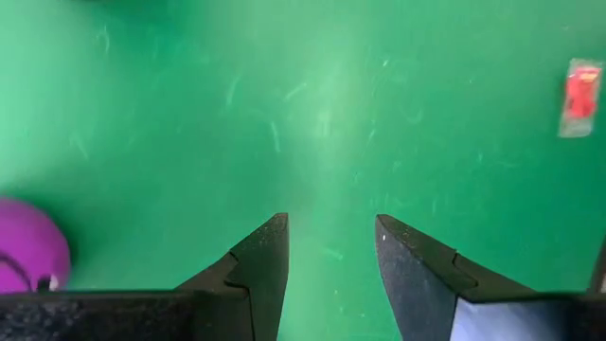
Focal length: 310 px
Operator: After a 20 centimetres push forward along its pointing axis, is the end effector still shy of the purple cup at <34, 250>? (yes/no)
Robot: No.
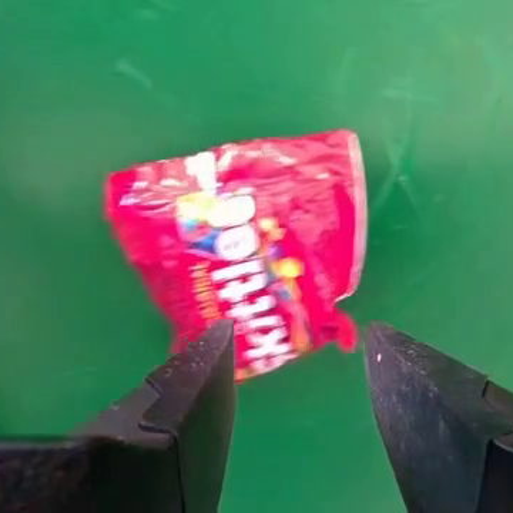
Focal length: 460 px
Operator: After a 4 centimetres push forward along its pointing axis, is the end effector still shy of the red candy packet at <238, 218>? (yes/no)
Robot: No.
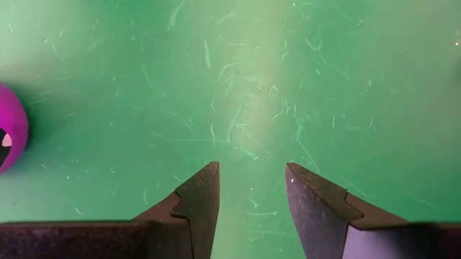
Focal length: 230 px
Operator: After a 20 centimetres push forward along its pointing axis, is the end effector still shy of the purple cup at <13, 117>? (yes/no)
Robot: No.
